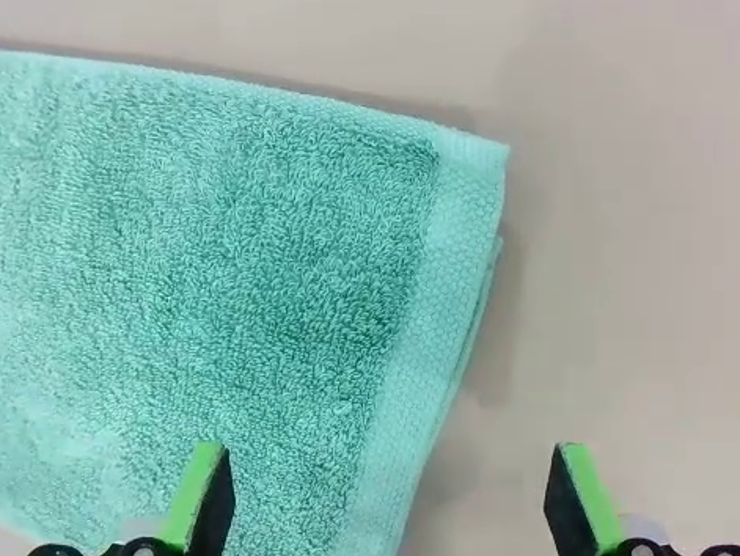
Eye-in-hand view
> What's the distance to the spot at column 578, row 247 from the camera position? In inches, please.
5.7
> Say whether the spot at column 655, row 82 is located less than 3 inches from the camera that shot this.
No
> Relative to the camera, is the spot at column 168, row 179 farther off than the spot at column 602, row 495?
Yes
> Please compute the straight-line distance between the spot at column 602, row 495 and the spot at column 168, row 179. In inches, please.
5.2
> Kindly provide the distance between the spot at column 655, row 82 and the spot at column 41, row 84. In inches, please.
6.8
